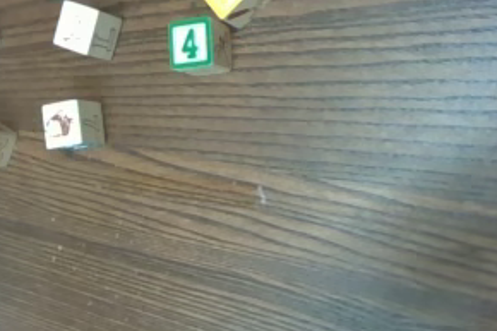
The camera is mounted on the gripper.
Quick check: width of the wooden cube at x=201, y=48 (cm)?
Something like 3.8 centimeters.
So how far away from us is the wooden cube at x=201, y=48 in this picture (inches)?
It's about 13.2 inches away.
